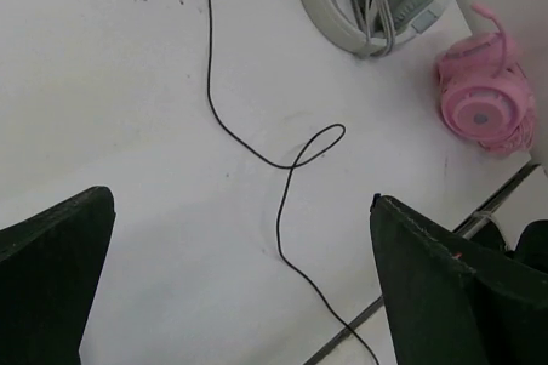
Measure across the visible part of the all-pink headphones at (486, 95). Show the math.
Actual size ≈ 19.8 cm
Edges: (478, 4), (492, 150)
Apparent size = √((492 - 478)² + (150 - 4)²) = 147 px
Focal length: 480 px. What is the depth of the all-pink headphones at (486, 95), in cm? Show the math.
Depth = focal length · actual size / apparent size = 480 · 19.8 / 147 = 64.7 cm
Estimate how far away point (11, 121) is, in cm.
36.2
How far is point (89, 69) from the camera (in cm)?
40.7
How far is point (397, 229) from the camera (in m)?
0.12
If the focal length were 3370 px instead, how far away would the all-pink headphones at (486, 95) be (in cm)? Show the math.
Depth = focal length · actual size / apparent size = 3370 · 19.8 / 147 = 453.9 cm
